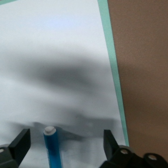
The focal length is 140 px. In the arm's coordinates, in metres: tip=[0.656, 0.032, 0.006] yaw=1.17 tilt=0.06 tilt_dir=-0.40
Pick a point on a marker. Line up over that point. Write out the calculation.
Marker: pixel (51, 150)
Where the gripper would land: (68, 131)
Error right in the picture ≈ -0.020 m
Error up in the picture ≈ -0.018 m
Picture right, in the arm's axes = (cos(yaw), sin(yaw)) = (cos(1.17), sin(1.17)) = (0.390, 0.921)
Picture up, in the arm's axes = (-sin(yaw), cos(yaw)) = (-0.921, 0.390)
Move = error right * picture right + error up * picture up = -0.020 * (0.390, 0.921) + (-0.018) * (-0.921, 0.390) = (0.009, -0.025) m
Target = tip + move = (0.656, 0.032) + (0.009, -0.025) = (0.665, 0.007) m
Length of the move = sqrt(0.009^2 + (-0.025)^2) = 0.027 m
Lined up before moving (within 0.02 m)? 0.027 >= 0.02, so no
